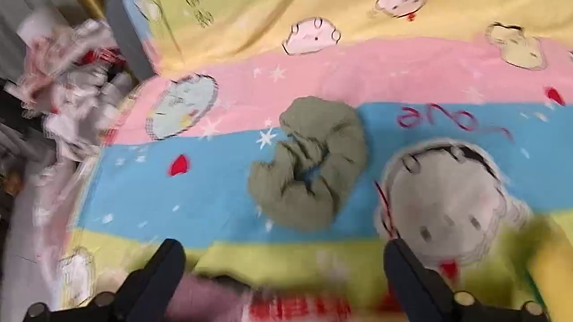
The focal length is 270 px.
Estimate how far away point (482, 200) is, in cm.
16.6
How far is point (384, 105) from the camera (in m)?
0.232
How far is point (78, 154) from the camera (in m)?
0.446
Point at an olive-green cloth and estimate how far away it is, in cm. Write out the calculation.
Position in the image: (309, 170)
Endpoints: (274, 222), (345, 103)
Span in the image = √((345 − 274)² + (222 − 103)²) = 139 px
True span ≈ 10.0 cm
Distance = focal length × true span ÷ span in the image = 270 × 10.0 ÷ 139 = 19.4 cm
